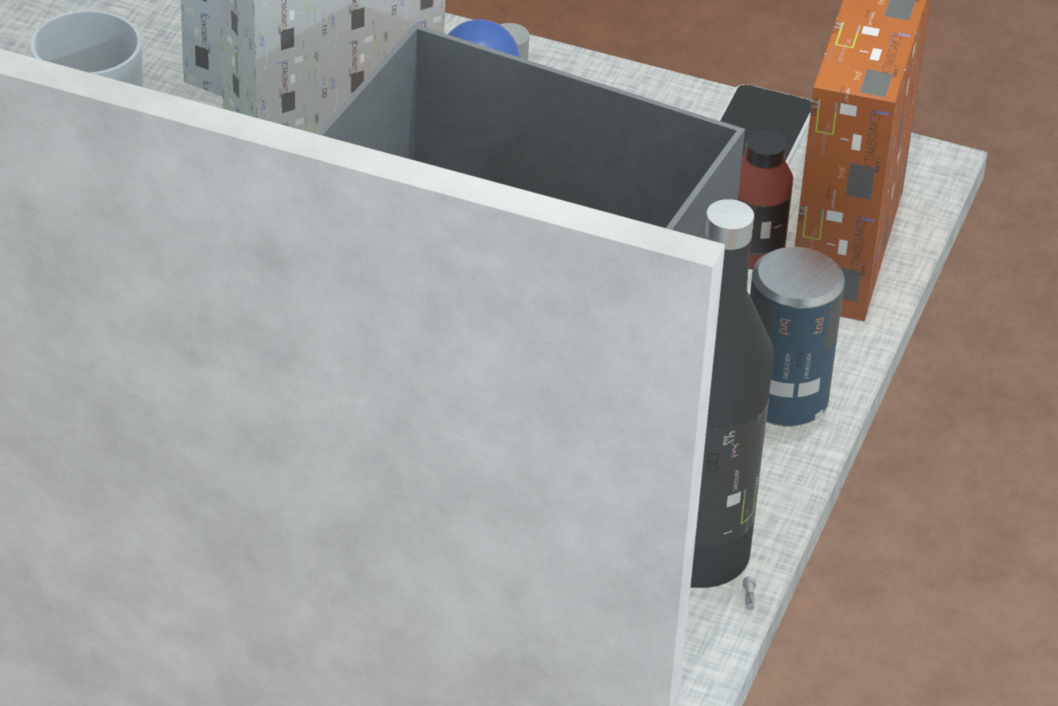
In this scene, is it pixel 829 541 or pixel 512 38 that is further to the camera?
pixel 829 541

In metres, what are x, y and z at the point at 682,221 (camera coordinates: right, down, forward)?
(0.104, -0.089, 2.234)

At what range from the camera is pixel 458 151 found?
243.4 centimetres

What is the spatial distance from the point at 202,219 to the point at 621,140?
60.6cm

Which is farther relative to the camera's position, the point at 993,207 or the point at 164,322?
the point at 993,207

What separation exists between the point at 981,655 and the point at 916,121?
34.32 inches

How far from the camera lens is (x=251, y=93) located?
2.502m

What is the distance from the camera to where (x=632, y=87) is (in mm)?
2705

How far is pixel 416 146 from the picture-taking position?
2450 mm

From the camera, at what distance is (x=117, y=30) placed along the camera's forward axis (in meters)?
2.629

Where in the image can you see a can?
(798, 329)

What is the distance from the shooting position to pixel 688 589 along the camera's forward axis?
1874mm

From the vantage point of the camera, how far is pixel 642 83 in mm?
2709

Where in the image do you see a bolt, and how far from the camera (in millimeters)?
[749, 588], 2265 millimeters

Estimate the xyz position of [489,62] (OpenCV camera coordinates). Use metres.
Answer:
(-0.028, -0.209, 2.368)

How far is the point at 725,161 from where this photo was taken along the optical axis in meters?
2.285

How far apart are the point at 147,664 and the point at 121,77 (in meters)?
0.661

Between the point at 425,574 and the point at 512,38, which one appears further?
the point at 512,38

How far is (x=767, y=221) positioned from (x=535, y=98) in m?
0.236
